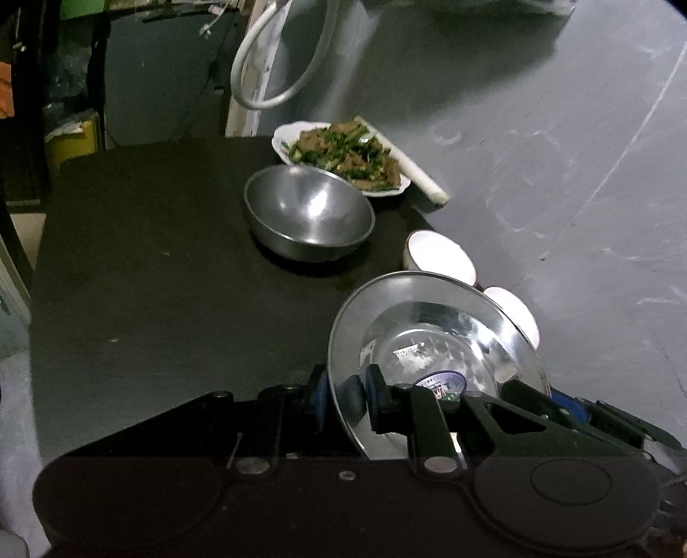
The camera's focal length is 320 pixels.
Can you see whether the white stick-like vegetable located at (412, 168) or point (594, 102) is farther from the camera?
white stick-like vegetable located at (412, 168)
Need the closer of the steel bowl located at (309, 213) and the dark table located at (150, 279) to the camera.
dark table
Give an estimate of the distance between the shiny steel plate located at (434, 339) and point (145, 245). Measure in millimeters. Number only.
258
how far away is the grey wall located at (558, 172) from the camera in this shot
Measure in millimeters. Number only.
273
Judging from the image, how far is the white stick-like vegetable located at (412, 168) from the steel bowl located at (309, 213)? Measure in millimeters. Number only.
181
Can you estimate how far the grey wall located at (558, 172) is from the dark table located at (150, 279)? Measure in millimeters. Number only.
409
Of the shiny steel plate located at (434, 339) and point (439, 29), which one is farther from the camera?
point (439, 29)
